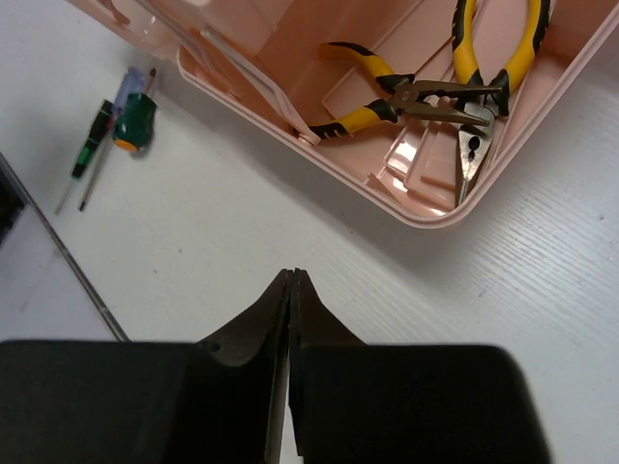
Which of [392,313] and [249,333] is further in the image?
[392,313]

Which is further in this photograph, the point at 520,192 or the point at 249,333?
the point at 520,192

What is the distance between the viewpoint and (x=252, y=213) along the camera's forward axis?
13.24 inches

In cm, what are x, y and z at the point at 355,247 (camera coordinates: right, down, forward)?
(3.5, 0.8, 29.4)

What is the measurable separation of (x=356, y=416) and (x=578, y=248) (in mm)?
264

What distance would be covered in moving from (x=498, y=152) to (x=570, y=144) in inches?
2.02

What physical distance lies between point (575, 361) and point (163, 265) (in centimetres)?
33.7

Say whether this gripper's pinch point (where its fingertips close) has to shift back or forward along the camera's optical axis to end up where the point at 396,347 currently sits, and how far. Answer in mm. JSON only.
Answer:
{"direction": "back", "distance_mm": 115}

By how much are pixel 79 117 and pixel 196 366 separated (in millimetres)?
528

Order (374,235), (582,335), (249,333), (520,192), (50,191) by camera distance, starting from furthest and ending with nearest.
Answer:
(50,191)
(374,235)
(520,192)
(582,335)
(249,333)

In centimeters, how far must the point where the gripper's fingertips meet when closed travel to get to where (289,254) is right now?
16.6

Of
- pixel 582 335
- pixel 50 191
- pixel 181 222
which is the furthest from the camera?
pixel 50 191

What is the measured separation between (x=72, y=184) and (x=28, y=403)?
49.3 centimetres

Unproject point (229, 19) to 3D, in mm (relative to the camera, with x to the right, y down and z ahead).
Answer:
(-38, -104, 178)

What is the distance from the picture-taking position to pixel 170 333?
35.0cm

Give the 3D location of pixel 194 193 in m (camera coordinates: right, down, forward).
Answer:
(-0.111, -0.043, 0.367)

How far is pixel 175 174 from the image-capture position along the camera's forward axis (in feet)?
1.250

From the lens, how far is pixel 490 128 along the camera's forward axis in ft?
0.777

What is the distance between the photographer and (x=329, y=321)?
0.094 meters

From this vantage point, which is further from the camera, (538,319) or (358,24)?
(358,24)

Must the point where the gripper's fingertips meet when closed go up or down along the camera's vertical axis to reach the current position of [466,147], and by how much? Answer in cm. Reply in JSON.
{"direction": "up", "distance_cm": 7.4}

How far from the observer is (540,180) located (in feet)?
0.824

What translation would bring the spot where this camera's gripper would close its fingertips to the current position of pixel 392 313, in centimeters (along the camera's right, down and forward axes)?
(6.6, 3.9, 12.5)

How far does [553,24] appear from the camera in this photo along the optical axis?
237mm

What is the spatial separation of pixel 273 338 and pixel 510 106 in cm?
24.0

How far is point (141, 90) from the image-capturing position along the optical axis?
16.32 inches

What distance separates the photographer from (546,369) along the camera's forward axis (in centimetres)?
23.2
